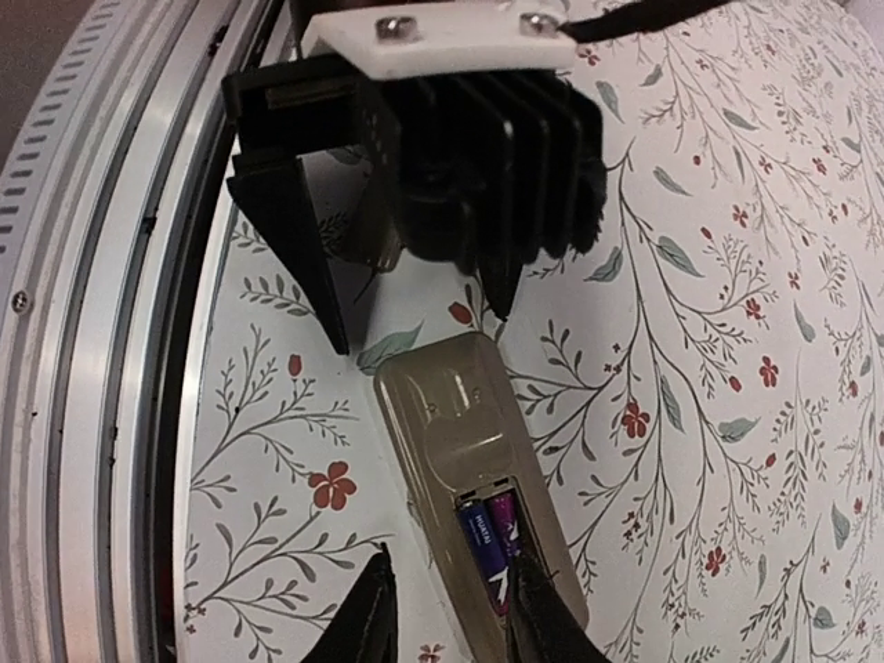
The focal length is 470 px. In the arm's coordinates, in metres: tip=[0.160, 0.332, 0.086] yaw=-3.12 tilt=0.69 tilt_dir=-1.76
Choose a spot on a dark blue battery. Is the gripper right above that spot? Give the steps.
Dark blue battery: at (474, 517)
Where the gripper would land: (417, 520)
Offset right in the picture ≈ 0.019 m
Offset up in the picture ≈ 0.002 m
Picture right, in the arm's axes = (cos(yaw), sin(yaw)) = (cos(-3.12), sin(-3.12)) = (-1.000, -0.022)
Picture up, in the arm's axes = (-sin(yaw), cos(yaw)) = (0.022, -1.000)
Move = offset right * picture right + offset up * picture up = 0.019 * (-1.000, -0.022) + 0.002 * (0.022, -1.000) = (-0.019, -0.002) m
Goal = tip + move = (0.160, 0.332) + (-0.019, -0.002) = (0.141, 0.330) m
Distance to move = sqrt((-0.019)^2 + (-0.002)^2) = 0.019 m
Lined up (within 0.02 m)? 0.019 < 0.02, so yes
